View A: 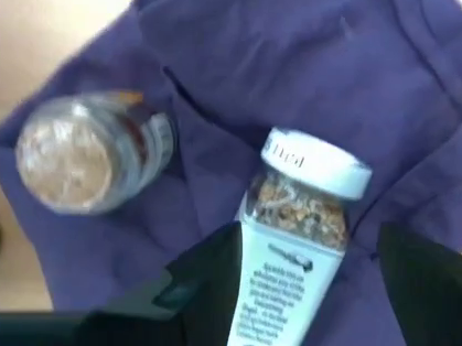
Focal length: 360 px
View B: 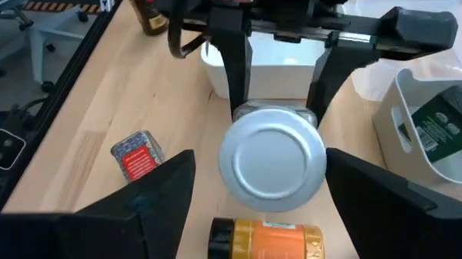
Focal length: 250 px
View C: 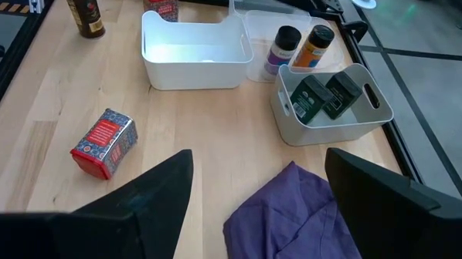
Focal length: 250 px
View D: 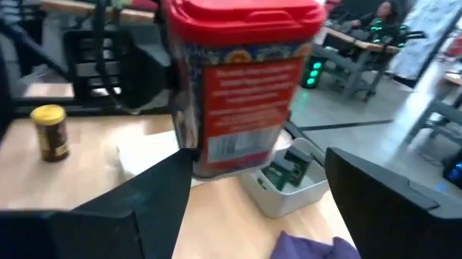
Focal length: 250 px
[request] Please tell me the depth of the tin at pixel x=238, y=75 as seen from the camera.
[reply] 3.4 inches.
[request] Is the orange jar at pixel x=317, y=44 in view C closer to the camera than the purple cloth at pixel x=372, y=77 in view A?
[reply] No.
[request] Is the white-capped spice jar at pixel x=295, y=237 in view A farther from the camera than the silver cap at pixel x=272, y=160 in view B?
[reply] Yes.
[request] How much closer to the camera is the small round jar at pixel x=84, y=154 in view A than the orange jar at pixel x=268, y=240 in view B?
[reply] 5.1 inches.
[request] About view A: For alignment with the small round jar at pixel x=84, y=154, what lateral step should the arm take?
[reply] Left: 2.9 inches.
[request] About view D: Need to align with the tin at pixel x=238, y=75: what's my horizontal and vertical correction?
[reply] Left: 0.3 inches, then up: 1.6 inches.
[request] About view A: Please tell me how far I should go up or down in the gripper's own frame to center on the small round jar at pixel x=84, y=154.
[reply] Up: 0.9 inches.
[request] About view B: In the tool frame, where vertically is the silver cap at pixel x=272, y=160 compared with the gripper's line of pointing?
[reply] Up: 0.2 inches.
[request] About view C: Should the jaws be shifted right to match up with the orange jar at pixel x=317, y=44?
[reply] Yes.
